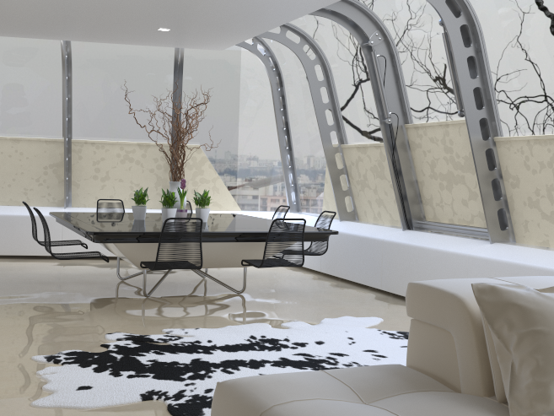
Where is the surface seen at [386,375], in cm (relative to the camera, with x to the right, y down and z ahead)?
(46, 70, 313)

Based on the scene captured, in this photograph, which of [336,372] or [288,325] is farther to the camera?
[288,325]

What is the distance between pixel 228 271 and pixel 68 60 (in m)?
3.75

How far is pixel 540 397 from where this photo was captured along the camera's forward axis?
2.60 metres

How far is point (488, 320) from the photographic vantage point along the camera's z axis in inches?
111

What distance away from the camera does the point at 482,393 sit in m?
2.94

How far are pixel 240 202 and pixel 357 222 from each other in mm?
2616

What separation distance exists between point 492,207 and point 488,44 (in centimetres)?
153

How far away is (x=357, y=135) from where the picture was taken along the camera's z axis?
31.1ft

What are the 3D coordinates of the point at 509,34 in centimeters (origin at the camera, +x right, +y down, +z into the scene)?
(206, -154, 650)

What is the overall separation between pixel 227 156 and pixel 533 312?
8923mm

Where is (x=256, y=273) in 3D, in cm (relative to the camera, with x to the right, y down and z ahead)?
(-26, 86, 990)

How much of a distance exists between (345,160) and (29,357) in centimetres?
552

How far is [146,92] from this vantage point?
10.9m

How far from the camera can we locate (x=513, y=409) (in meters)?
2.63

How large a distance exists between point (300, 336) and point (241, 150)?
570 centimetres

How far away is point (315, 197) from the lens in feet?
36.6

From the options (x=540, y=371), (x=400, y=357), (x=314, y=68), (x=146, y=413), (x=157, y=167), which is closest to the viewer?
(x=540, y=371)

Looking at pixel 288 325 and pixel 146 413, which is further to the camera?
pixel 288 325

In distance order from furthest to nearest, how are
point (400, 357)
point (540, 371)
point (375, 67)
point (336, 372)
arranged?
point (375, 67), point (400, 357), point (336, 372), point (540, 371)

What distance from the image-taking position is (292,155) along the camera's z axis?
11461mm

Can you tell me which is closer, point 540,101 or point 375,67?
point 540,101

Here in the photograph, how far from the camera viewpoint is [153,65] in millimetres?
10786
